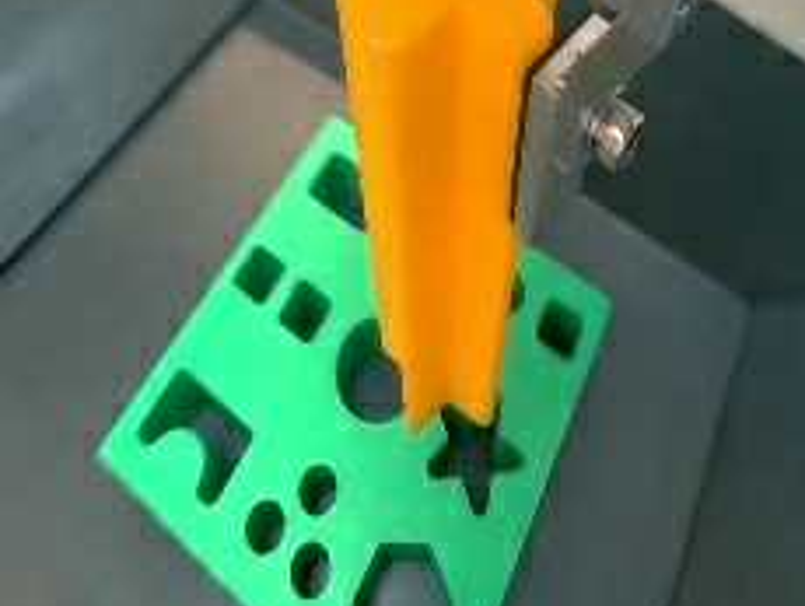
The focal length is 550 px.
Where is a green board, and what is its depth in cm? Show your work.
Pixel: (271, 439)
Edges: (196, 310), (525, 530)
Apparent size = sqrt((525 - 196)**2 + (530 - 310)**2) = 396 px
Real size ~ 22.8 cm
Distance = focal length * real size / apparent size = 550 * 22.8 / 396 = 31.7 cm
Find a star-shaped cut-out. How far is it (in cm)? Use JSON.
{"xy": [474, 453], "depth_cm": 36.1}
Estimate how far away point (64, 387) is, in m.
0.38
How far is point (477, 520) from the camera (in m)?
0.30
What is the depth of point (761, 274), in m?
0.40
